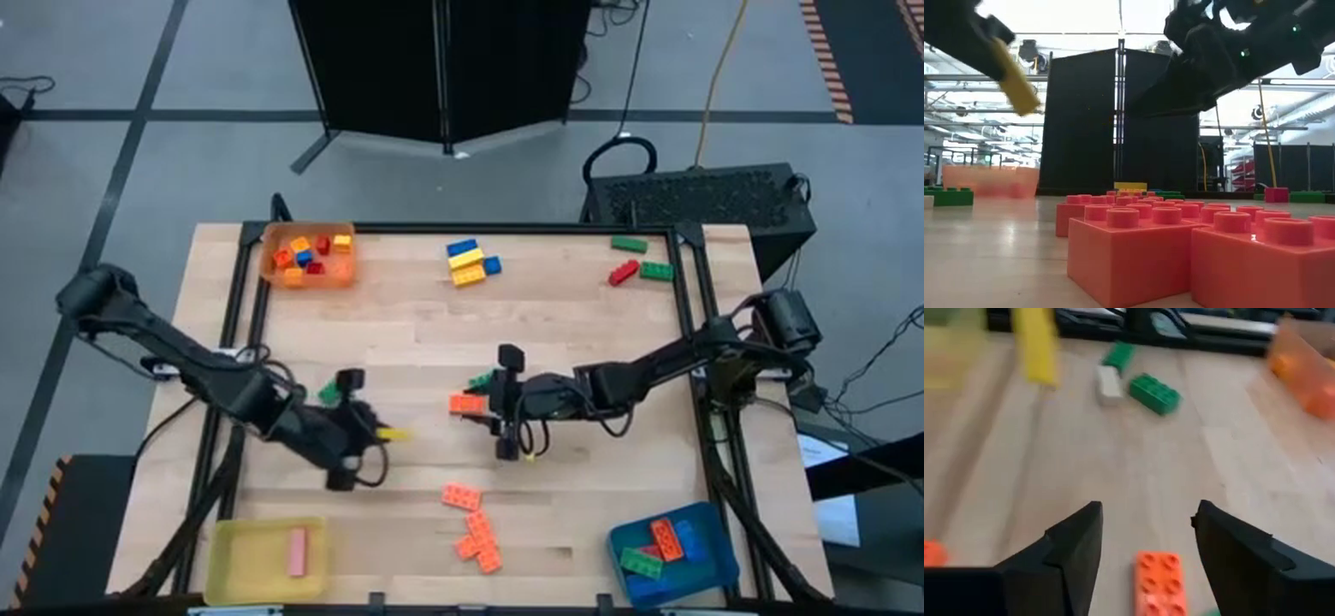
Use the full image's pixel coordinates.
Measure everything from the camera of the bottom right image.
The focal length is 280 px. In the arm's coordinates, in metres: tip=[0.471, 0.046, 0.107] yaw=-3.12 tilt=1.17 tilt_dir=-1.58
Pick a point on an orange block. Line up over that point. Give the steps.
Orange block: pixel (1160, 582)
Where the gripper would land: (1132, 598)
Error right in the picture ≈ 0.019 m
Error up in the picture ≈ 0.012 m
Picture right, in the arm's axes = (cos(yaw), sin(yaw)) = (cos(-3.12), sin(-3.12)) = (-1.000, -0.022)
Picture up, in the arm's axes = (-sin(yaw), cos(yaw)) = (0.022, -1.000)
Move = error right * picture right + error up * picture up = 0.019 * (-1.000, -0.022) + 0.012 * (0.022, -1.000) = (-0.019, -0.012) m
New position = tip + move = (0.471, 0.046) + (-0.019, -0.012) = (0.452, 0.034) m
Distance to move = sqrt((-0.019)^2 + (-0.012)^2) = 0.022 m
Lined up to begin with (within 0.02 m)? 0.022 >= 0.02, so no
